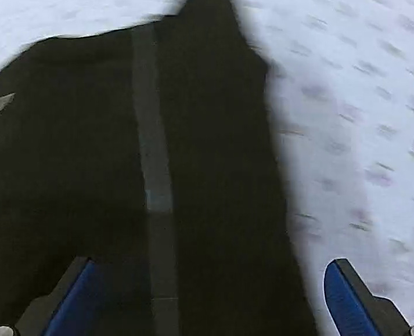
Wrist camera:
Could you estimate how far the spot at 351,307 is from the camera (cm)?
8.5
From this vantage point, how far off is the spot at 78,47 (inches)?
9.0
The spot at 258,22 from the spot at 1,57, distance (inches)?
10.4
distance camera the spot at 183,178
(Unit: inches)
6.7
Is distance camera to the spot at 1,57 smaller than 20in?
Yes
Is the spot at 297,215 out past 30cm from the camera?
No
